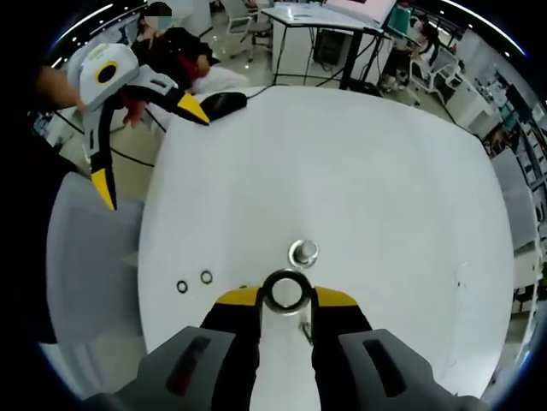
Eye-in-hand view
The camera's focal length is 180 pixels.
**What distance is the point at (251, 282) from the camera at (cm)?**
21.5

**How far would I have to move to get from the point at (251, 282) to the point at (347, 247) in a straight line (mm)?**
135

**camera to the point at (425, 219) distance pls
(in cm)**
24.8

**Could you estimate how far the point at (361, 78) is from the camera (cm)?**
129.1

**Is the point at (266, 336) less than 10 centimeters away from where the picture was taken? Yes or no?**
no

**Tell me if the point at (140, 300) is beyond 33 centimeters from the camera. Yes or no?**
no

